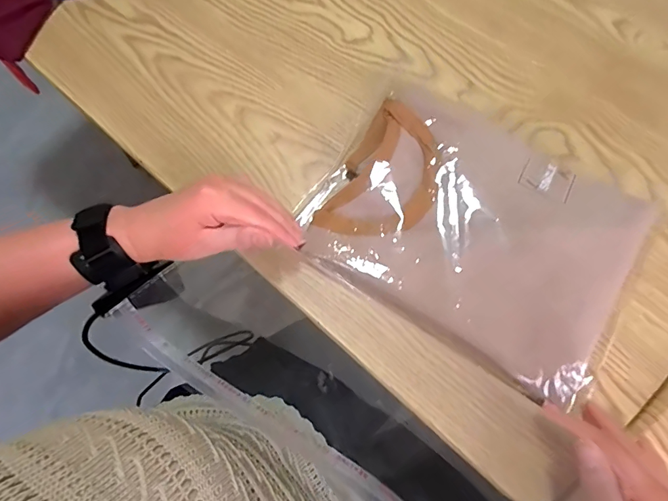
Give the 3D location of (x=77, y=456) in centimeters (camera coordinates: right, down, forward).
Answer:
(-12.3, 9.8, 20.0)

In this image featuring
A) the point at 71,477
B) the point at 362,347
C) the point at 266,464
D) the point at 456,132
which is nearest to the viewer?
the point at 71,477

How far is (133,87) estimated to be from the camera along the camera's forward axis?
44.6 cm

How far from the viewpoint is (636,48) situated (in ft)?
1.481

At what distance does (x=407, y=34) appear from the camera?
458 mm

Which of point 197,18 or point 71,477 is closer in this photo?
point 71,477

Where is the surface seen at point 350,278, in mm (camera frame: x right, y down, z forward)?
(14, 24, 360)

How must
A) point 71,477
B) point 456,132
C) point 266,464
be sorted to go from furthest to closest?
1. point 456,132
2. point 266,464
3. point 71,477

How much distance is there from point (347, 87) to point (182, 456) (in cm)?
36.5

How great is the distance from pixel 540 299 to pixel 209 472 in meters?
0.263

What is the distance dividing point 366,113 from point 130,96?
10.07 inches

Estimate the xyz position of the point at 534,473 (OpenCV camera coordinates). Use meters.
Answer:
(0.154, 0.171, 0.318)

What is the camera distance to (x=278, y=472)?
12.58 inches

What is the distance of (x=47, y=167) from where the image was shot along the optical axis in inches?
54.01

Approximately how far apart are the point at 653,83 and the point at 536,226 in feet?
0.810

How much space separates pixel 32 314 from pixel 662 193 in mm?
565

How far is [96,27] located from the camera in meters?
0.469

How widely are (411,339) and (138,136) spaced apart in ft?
1.112

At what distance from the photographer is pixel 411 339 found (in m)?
0.343

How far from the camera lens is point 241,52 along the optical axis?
452 millimetres

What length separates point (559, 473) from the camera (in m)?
0.318

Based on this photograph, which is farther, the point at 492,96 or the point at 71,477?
the point at 492,96

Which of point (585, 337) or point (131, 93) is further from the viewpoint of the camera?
point (131, 93)
